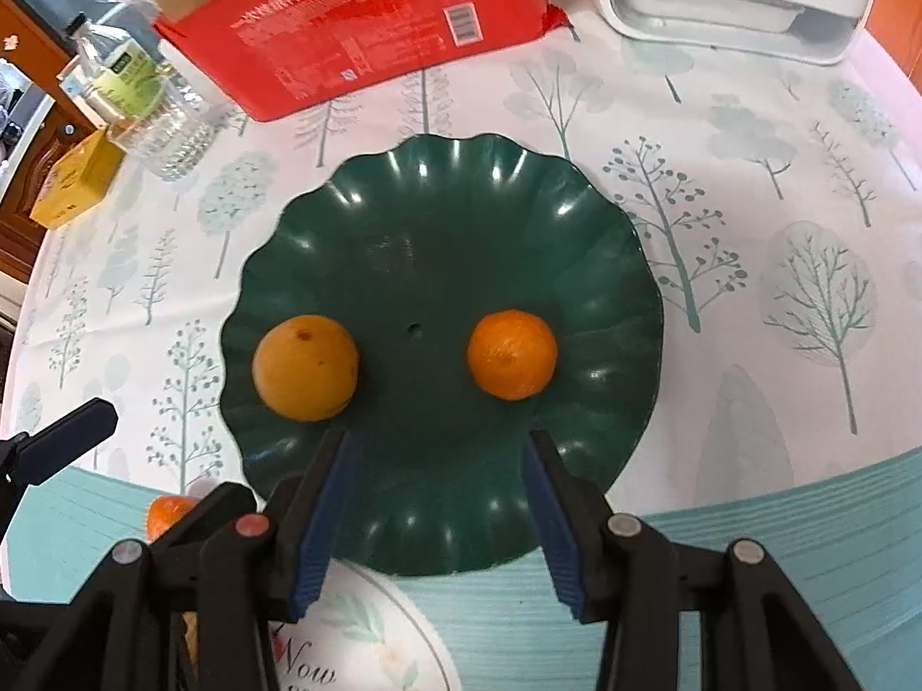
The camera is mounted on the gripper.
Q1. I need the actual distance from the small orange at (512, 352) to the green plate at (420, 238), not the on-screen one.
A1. ~10.1 cm

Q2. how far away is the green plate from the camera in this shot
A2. ~25.2 cm

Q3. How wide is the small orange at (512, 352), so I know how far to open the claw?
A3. ~3.9 cm

